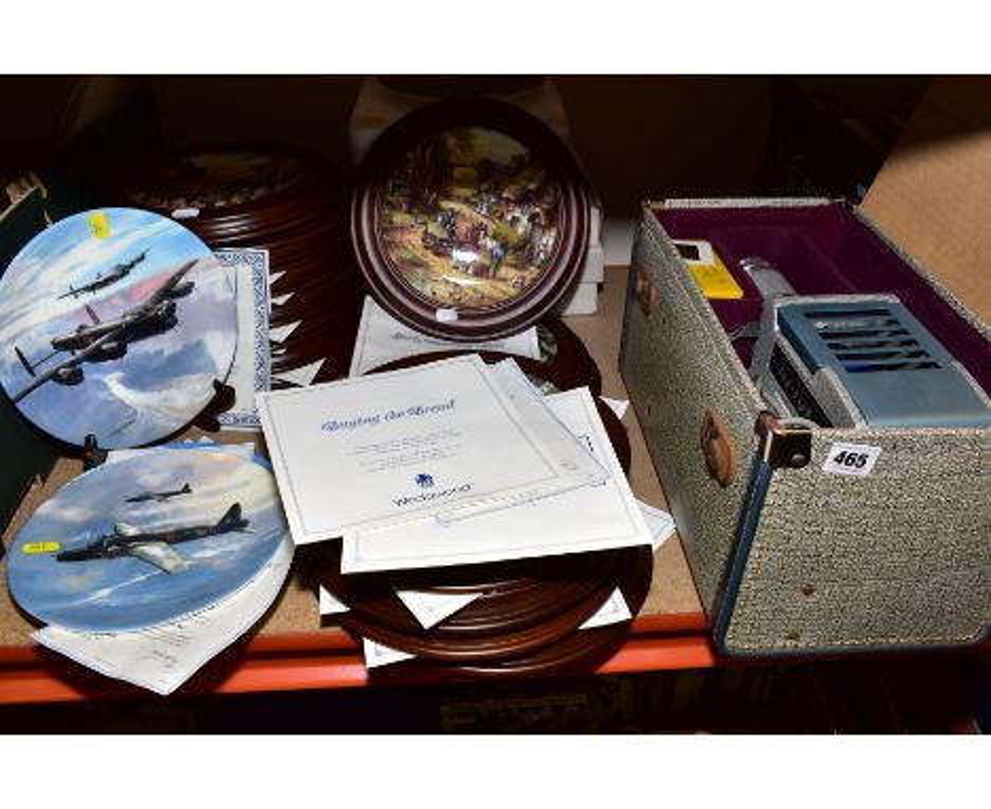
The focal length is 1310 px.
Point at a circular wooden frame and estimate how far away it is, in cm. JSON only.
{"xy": [392, 276], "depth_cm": 127.1}
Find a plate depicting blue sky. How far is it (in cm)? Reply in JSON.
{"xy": [145, 522], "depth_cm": 107.8}
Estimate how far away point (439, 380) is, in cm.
110.2
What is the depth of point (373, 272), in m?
1.270
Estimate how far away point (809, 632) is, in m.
0.992
